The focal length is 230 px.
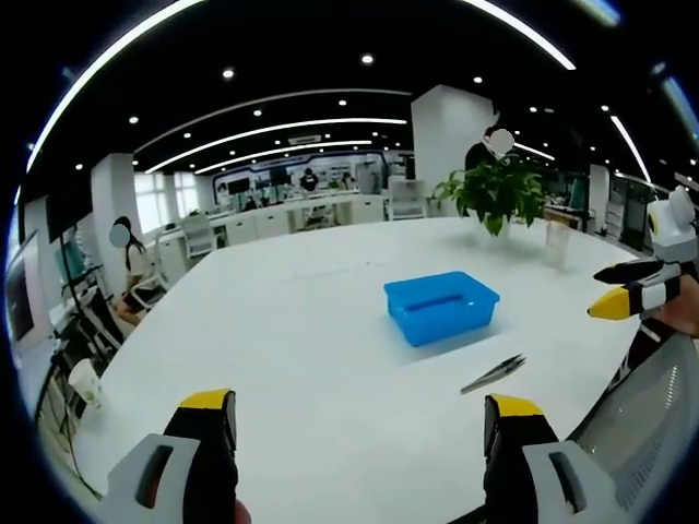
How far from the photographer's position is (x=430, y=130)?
2882 millimetres

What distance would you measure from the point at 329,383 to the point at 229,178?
5776 millimetres

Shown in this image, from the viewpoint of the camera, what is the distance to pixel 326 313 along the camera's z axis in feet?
1.38

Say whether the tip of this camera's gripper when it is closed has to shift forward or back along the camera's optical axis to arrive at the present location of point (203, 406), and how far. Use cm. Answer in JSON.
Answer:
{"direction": "back", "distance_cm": 4.4}

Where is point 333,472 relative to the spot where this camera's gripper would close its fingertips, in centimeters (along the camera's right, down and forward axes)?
(-3.1, 11.8, 4.8)

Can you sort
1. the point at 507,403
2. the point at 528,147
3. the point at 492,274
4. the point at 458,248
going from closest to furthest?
1. the point at 507,403
2. the point at 492,274
3. the point at 458,248
4. the point at 528,147

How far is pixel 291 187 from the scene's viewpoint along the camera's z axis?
474.2 cm

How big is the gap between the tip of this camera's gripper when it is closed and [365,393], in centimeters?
15.6

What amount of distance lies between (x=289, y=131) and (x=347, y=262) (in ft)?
17.39

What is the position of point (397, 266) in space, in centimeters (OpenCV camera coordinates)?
(8.9, -4.7, 60.5)

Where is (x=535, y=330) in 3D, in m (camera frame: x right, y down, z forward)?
(0.298, 0.079, 0.312)

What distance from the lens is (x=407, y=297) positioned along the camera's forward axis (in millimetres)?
408

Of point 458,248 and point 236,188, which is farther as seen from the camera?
point 236,188

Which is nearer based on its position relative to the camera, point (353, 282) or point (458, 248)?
point (353, 282)

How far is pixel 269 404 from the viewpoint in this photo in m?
0.24

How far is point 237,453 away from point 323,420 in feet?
0.36

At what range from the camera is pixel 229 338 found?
0.36m

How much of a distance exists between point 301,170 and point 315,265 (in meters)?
4.94

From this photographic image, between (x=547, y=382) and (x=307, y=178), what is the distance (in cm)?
525.6

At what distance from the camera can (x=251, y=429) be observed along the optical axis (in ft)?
0.67

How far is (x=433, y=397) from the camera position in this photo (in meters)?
0.24

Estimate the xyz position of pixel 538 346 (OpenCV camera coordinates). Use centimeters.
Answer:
(27.8, 9.8, 27.8)

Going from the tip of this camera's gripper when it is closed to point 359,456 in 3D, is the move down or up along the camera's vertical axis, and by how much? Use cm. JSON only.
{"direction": "down", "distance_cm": 10.9}

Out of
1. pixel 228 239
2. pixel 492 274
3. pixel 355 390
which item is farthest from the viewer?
pixel 228 239

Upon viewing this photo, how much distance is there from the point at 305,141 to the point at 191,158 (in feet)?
9.48

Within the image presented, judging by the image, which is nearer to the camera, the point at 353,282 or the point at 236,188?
the point at 353,282

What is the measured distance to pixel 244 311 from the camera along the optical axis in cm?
44.3
